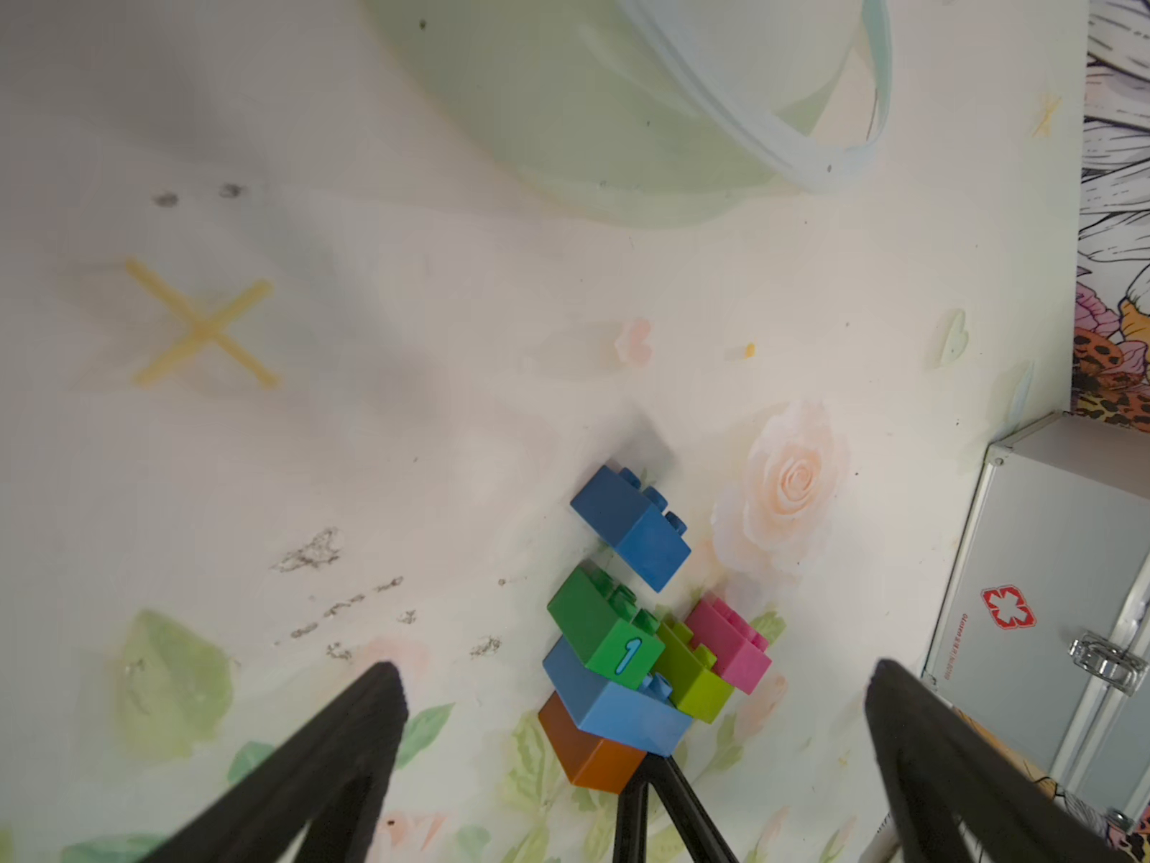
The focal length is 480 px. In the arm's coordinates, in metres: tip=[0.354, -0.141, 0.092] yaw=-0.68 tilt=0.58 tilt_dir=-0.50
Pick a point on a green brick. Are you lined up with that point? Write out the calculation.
Green brick: pixel (609, 631)
Spot straight below the gripper: (500, 492)
Offset right in the picture ≈ 0.024 m
Offset up in the picture ≈ -0.045 m
Picture right, in the arm's axes = (cos(yaw), sin(yaw)) = (cos(-0.68), sin(-0.68)) = (0.778, -0.629)
Picture up, in the arm's axes = (-sin(yaw), cos(yaw)) = (0.629, 0.778)
Move = offset right × picture right + offset up × picture up = 0.024 × (0.778, -0.629) + (-0.045) × (0.629, 0.778) = (-0.010, -0.050) m
New position = tip + move = (0.354, -0.141) + (-0.010, -0.050) = (0.344, -0.191) m
Length of the move = √((-0.010)² + (-0.050)²) = 0.051 m
Lined up (within 0.02 m)? 0.051 ≥ 0.02, so no
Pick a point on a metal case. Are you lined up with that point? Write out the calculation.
Metal case: pixel (1126, 549)
Spot straight below the gripper: (500, 492)
Offset right in the picture ≈ 0.416 m
Offset up in the picture ≈ -0.130 m
Picture right, in the arm's axes = (cos(yaw), sin(yaw)) = (cos(-0.68), sin(-0.68)) = (0.778, -0.629)
Picture up, in the arm's axes = (-sin(yaw), cos(yaw)) = (0.629, 0.778)
Move = offset right × picture right + offset up × picture up = 0.416 × (0.778, -0.629) + (-0.130) × (0.629, 0.778) = (0.242, -0.363) m
New position = tip + move = (0.354, -0.141) + (0.242, -0.363) = (0.596, -0.504) m
Length of the move = √(0.242² + (-0.363)²) = 0.436 m
Lined up (within 0.02 m)? 0.436 ≥ 0.02, so no
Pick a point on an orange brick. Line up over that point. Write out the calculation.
Orange brick: pixel (599, 762)
Spot straight below the gripper: (500, 492)
Offset right in the picture ≈ 0.019 m
Offset up in the picture ≈ -0.103 m
Picture right, in the arm's axes = (cos(yaw), sin(yaw)) = (cos(-0.68), sin(-0.68)) = (0.778, -0.629)
Picture up, in the arm's axes = (-sin(yaw), cos(yaw)) = (0.629, 0.778)
Move = offset right × picture right + offset up × picture up = 0.019 × (0.778, -0.629) + (-0.103) × (0.629, 0.778) = (-0.050, -0.092) m
New position = tip + move = (0.354, -0.141) + (-0.050, -0.092) = (0.304, -0.233) m
Length of the move = √((-0.050)² + (-0.092)²) = 0.105 m
Lined up already (within 0.02 m)? 0.105 ≥ 0.02, so no
